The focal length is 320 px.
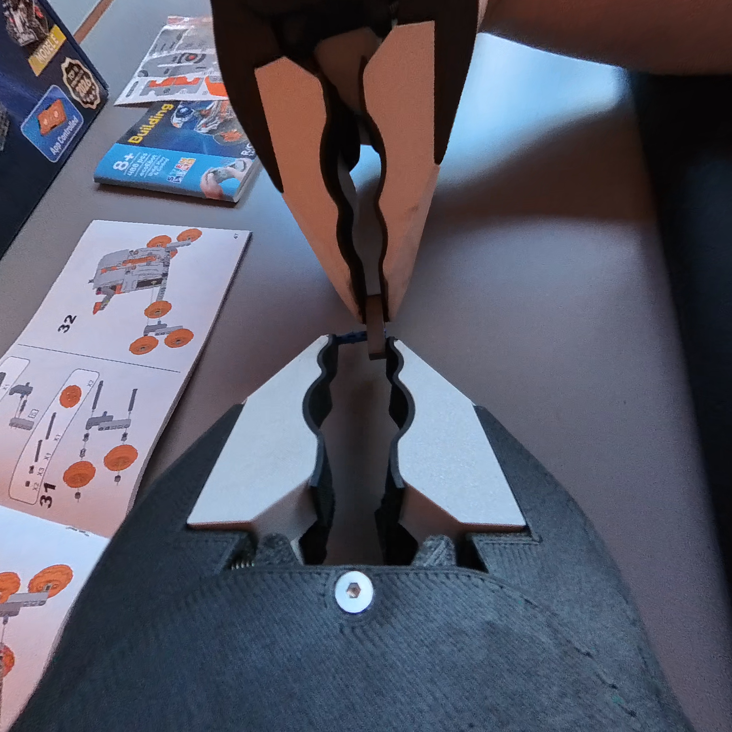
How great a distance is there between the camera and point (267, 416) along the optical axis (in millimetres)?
90

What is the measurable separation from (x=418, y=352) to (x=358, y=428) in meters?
0.049

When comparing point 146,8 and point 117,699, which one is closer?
point 117,699

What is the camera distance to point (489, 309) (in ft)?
0.551

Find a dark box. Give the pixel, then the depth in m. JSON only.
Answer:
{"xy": [32, 114], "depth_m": 0.234}

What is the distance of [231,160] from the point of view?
23.0cm

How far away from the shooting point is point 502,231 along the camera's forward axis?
185 mm

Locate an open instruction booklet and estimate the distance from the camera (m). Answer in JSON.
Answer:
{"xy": [118, 340], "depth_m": 0.187}

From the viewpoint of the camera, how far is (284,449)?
0.080 m

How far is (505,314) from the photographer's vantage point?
0.166 meters

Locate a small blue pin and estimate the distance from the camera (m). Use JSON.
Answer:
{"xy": [350, 337], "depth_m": 0.149}

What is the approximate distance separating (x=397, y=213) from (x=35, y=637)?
0.219 m

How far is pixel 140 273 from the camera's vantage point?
0.206m

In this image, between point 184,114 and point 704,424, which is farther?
point 184,114

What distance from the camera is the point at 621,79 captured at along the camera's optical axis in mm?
218

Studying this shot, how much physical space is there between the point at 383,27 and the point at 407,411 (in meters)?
0.131

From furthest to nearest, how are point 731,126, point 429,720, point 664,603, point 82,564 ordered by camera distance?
point 731,126 → point 82,564 → point 664,603 → point 429,720

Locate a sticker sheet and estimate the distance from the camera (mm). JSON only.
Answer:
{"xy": [178, 68], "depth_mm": 287}

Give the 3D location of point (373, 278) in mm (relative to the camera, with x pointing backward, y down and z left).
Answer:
(-185, -50, -5)

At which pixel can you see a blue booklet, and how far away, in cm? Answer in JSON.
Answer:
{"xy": [178, 154], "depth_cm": 23.8}

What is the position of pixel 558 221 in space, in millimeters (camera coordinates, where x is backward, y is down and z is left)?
(-183, -82, -109)

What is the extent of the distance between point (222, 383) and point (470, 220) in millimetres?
170

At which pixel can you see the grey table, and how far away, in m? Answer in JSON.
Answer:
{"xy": [519, 320], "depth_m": 0.164}
